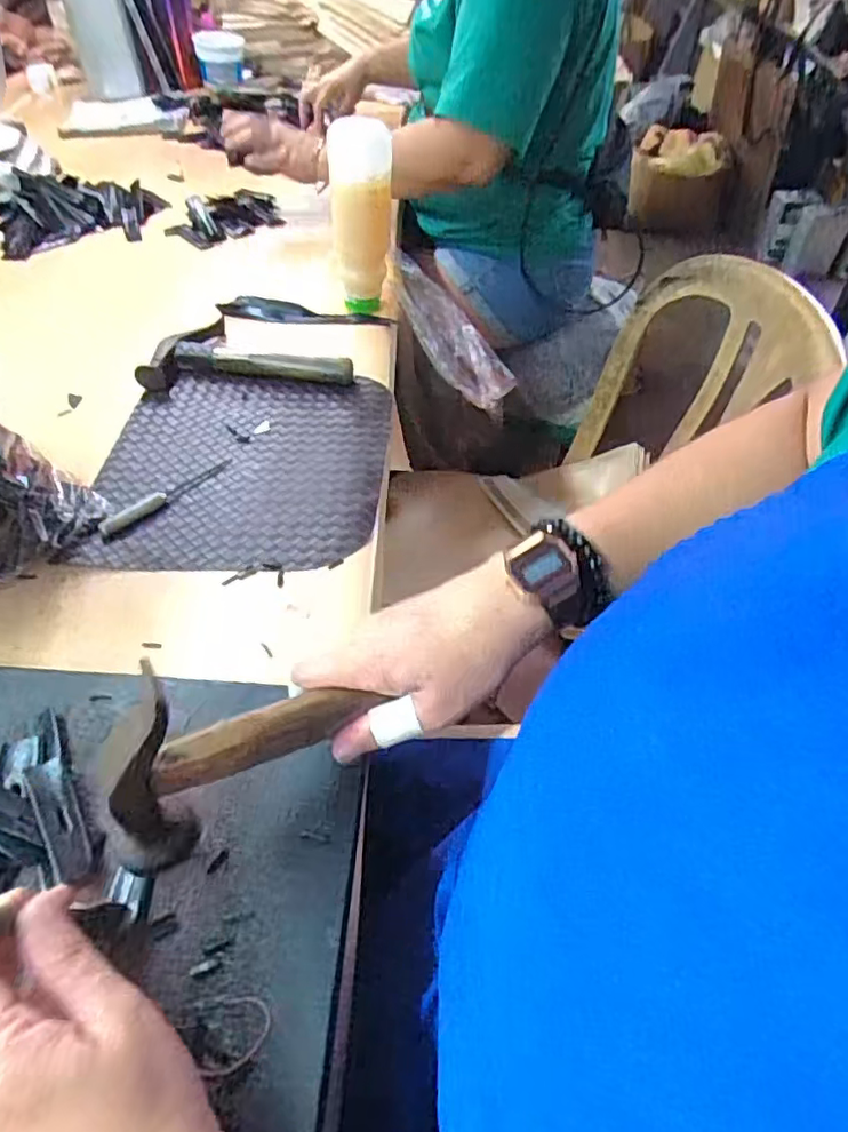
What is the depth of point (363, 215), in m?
0.68
